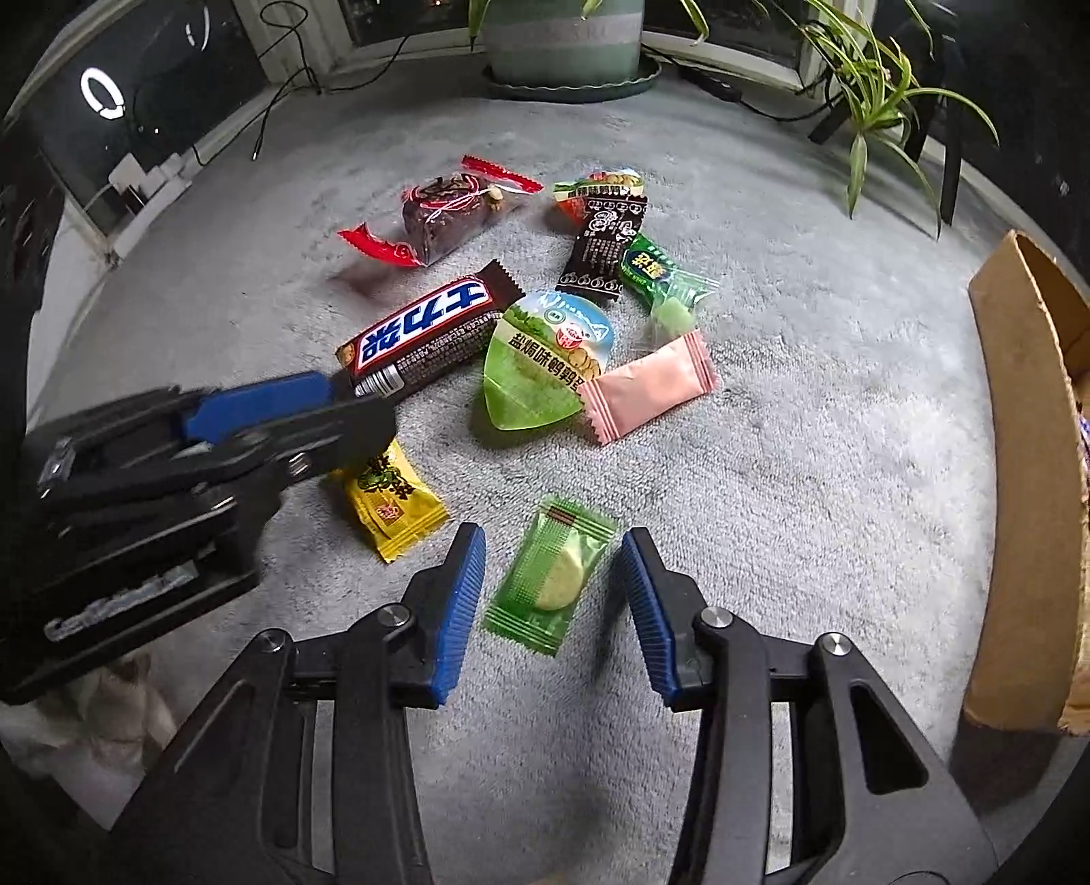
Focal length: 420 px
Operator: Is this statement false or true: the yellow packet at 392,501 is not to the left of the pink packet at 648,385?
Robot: false
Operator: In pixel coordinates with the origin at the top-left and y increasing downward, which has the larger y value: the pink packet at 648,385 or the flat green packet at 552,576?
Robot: the flat green packet
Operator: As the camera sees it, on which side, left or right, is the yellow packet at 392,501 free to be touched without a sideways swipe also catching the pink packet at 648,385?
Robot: left
